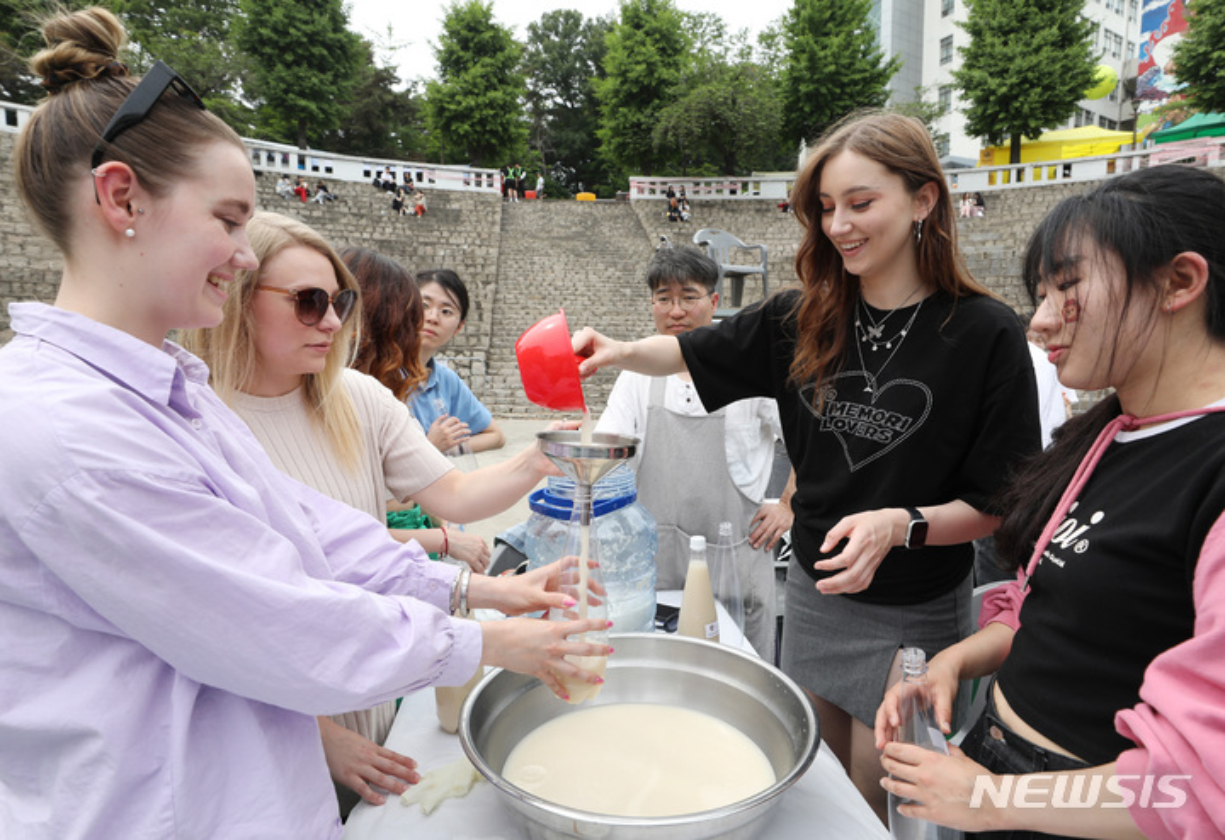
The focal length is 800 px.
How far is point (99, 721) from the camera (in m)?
0.71
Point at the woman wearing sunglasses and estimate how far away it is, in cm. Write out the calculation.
Position in the image: (342, 437)
Edge pixels: (271, 213), (414, 779)
Span in pixels = √((414 − 271)² + (779 − 213)²) = 584 px
Actual span ≈ 96.2 cm
Depth = focal length × actual span ÷ span in pixels = 800 × 96.2 ÷ 584 = 131.8 cm
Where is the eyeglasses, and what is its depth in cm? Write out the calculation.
Position in the image: (142, 106)
Edge pixels: (91, 158), (177, 73)
Span in pixels = √((177 − 91)² + (158 − 73)²) = 121 px
Actual span ≈ 12.1 cm
Depth = focal length × actual span ÷ span in pixels = 800 × 12.1 ÷ 121 = 80.0 cm
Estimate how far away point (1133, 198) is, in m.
0.91
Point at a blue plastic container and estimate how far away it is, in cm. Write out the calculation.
Position in the image: (611, 539)
Edge pixels: (550, 478), (654, 628)
Span in pixels = √((654 − 550)² + (628 − 478)²) = 183 px
Actual span ≈ 33.0 cm
Depth = focal length × actual span ÷ span in pixels = 800 × 33.0 ÷ 183 = 144.3 cm
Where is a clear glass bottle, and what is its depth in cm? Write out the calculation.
Position in the image: (584, 594)
Edge pixels: (582, 485), (584, 699)
Span in pixels = √((584 − 582)² + (699 − 485)²) = 214 px
Actual span ≈ 26.6 cm
Depth = focal length × actual span ÷ span in pixels = 800 × 26.6 ÷ 214 = 99.4 cm
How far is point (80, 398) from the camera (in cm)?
69.9
